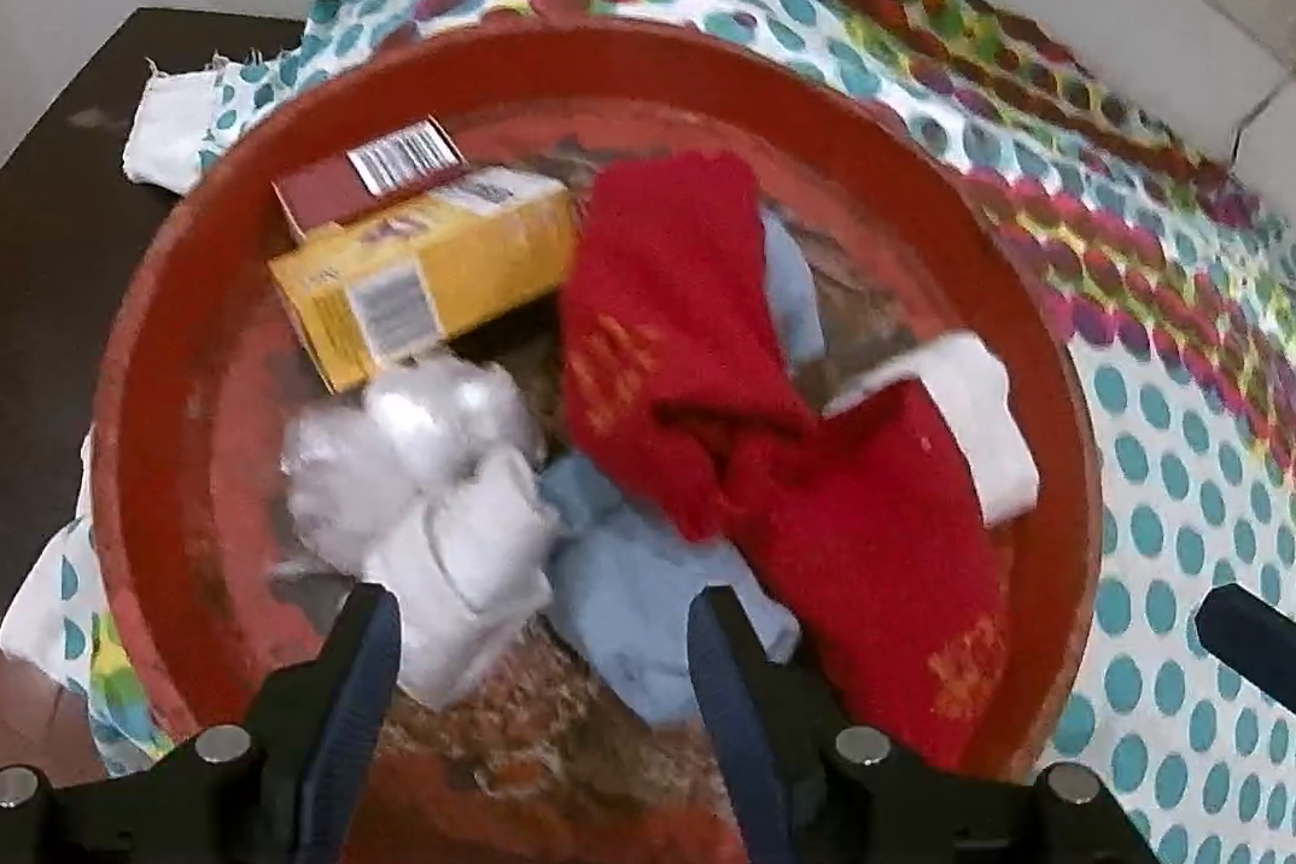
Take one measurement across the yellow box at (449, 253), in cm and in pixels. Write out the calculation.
Real size ≈ 8.8 cm
Opposite edges: (295, 327), (570, 196)
Size in pixels = √((570 − 295)² + (327 − 196)²) = 305 px
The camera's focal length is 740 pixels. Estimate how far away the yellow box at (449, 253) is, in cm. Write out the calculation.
Depth = focal length × real size ÷ size in pixels = 740 × 8.8 ÷ 305 = 21.4 cm
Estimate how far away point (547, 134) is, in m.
0.291
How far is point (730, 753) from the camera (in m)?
0.090
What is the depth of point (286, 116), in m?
0.238
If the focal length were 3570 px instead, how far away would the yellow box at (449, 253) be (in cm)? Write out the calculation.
Depth = focal length × real size ÷ size in pixels = 3570 × 8.8 ÷ 305 = 103.0 cm
